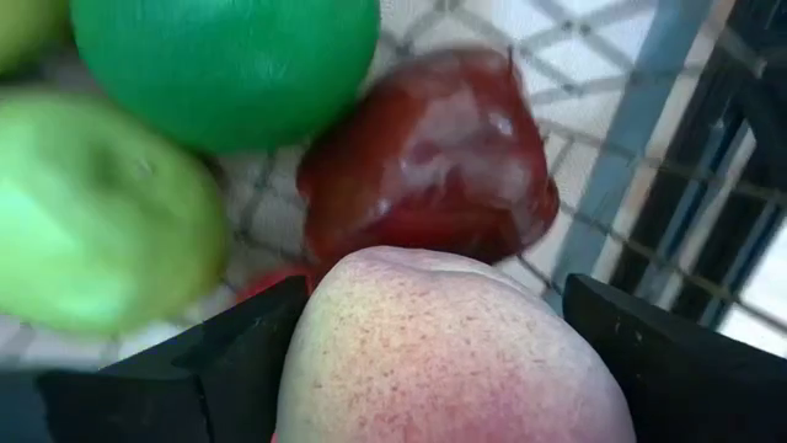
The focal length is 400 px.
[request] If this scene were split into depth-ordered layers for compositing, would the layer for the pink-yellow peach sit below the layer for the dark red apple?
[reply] no
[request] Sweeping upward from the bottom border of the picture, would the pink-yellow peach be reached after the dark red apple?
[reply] no
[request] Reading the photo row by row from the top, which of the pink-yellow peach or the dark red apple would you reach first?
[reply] the dark red apple
